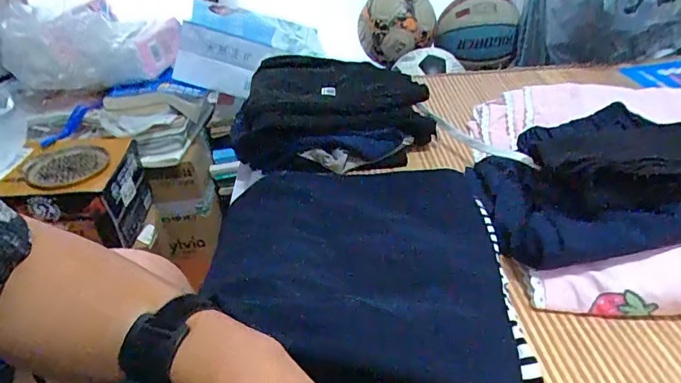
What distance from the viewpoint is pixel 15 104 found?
0.976 metres

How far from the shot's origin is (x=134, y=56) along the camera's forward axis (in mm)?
979

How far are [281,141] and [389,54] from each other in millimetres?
567

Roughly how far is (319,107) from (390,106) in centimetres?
10.5

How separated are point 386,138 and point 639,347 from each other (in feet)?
1.230

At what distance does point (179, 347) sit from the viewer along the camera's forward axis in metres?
0.273

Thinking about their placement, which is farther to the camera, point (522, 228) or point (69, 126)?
point (69, 126)

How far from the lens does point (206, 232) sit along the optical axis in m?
1.155

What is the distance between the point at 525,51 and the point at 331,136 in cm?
81.5

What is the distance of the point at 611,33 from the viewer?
0.897 m

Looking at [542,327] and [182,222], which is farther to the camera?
[182,222]

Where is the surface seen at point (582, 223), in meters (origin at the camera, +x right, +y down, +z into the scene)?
(0.232, 0.030, 0.442)

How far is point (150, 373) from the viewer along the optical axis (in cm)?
27.3

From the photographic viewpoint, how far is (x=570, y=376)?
1.233 feet

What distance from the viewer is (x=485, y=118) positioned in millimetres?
726

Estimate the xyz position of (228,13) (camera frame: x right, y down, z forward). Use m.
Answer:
(-0.274, -0.434, 1.125)

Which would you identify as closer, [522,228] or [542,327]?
[542,327]

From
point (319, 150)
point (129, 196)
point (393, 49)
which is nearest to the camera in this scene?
point (319, 150)

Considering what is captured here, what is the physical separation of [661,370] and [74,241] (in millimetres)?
469

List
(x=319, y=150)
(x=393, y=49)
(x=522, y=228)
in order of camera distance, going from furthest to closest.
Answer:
(x=393, y=49) > (x=319, y=150) > (x=522, y=228)

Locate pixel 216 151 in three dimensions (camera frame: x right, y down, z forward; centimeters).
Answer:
(-31.0, -10.0, 115.1)

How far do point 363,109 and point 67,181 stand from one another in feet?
1.911

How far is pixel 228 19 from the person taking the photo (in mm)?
1101
